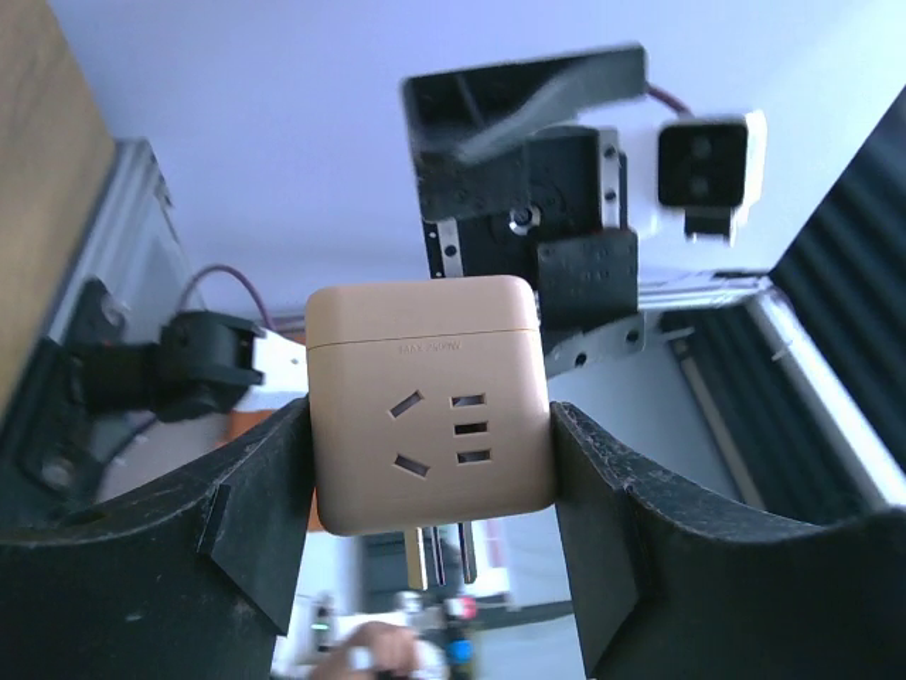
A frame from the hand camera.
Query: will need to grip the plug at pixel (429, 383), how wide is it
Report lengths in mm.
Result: 53 mm.
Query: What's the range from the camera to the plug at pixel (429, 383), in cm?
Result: 12.3 cm.
